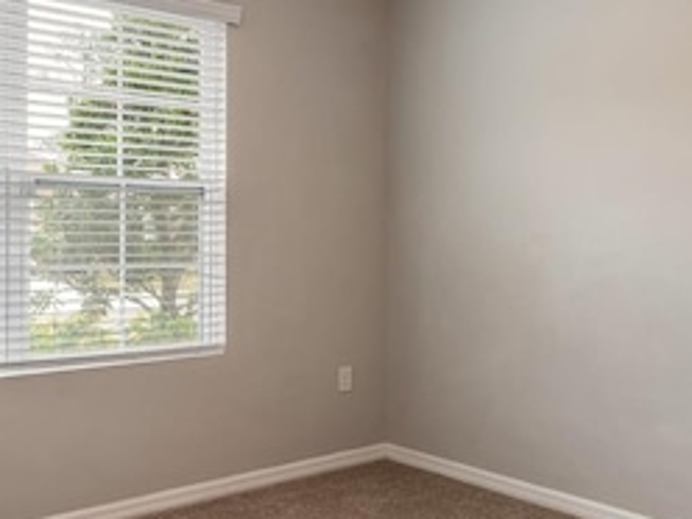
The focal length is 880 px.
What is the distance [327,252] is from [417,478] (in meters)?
1.12

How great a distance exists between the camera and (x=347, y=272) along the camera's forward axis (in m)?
4.24

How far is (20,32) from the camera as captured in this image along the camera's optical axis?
10.4ft

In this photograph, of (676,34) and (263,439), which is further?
(263,439)

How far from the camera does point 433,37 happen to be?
163 inches

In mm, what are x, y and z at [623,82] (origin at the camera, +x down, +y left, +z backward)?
(-688, -1074, -3388)

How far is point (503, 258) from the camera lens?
384 centimetres

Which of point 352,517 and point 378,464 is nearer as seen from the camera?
point 352,517

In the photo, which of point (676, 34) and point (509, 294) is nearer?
point (676, 34)

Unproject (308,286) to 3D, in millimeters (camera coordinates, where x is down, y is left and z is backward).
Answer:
(118, 173, -4092)

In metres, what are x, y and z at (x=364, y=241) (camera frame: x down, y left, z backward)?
(-0.09, -0.09, -4.31)

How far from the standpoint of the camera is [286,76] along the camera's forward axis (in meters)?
3.96

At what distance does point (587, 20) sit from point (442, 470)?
82.8 inches

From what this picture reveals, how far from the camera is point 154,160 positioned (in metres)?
3.58

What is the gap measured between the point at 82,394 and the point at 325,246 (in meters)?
1.32

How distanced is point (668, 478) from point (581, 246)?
3.05 feet

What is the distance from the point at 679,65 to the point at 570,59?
1.57 ft

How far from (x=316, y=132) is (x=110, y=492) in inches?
70.7

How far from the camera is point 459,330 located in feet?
13.3

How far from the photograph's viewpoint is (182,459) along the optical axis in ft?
12.0

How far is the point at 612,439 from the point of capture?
3.45 m
